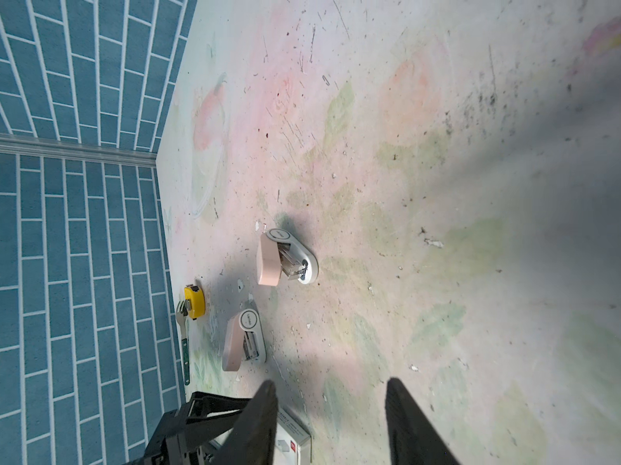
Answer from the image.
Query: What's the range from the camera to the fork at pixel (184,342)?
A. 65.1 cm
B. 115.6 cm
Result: A.
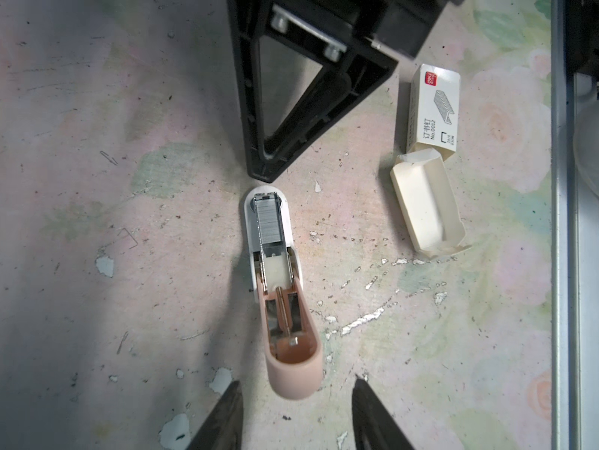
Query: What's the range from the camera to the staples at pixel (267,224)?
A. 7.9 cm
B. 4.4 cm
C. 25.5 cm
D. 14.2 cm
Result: D.
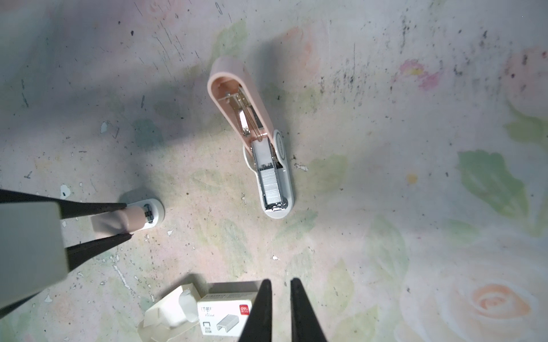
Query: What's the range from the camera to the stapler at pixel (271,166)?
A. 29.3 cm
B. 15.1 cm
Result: B.
